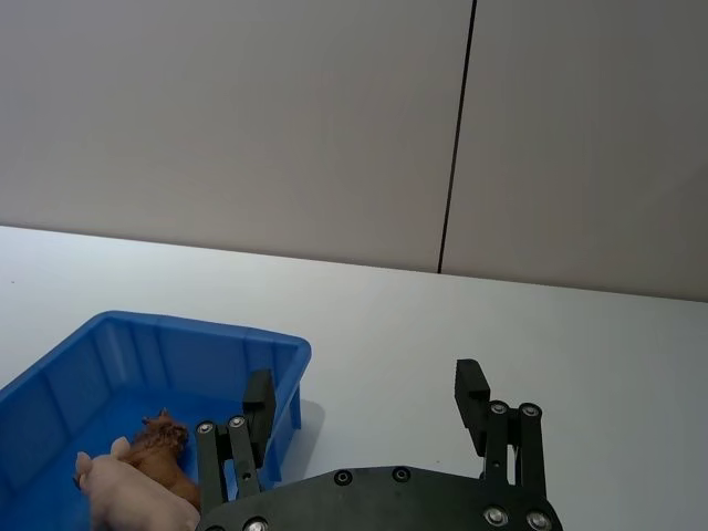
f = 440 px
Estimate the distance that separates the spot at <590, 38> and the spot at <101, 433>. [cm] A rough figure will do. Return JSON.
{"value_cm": 56}
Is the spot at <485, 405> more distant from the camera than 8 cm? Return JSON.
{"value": true}
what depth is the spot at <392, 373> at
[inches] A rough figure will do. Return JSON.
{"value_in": 16}
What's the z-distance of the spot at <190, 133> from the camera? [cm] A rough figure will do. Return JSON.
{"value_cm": 55}
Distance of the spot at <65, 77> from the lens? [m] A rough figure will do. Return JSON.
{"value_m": 0.54}
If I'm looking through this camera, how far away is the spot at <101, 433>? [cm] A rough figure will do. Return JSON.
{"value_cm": 33}
